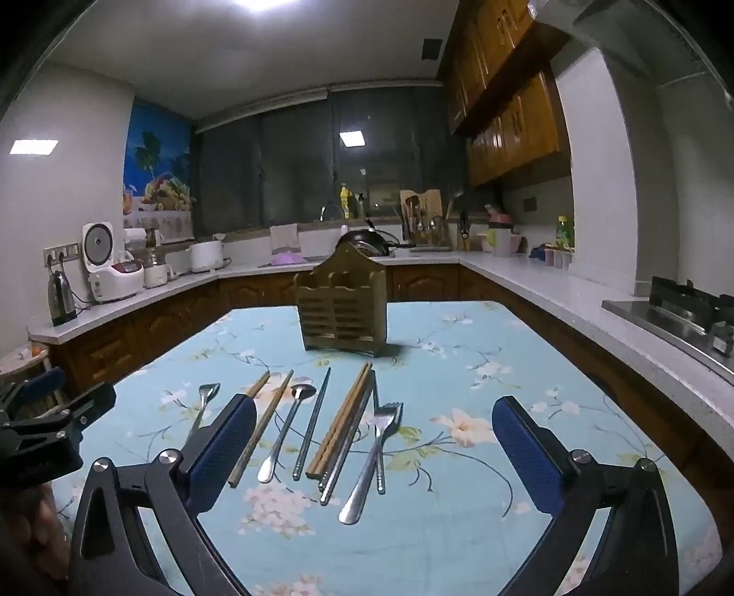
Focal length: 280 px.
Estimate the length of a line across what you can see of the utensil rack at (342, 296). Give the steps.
Real span ≈ 17.8 cm
Opposite edges: (340, 245), (340, 349)
Span in the image = 349 - 245 = 104 px
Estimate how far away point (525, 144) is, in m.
0.90
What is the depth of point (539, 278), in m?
0.72
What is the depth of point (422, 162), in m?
1.82
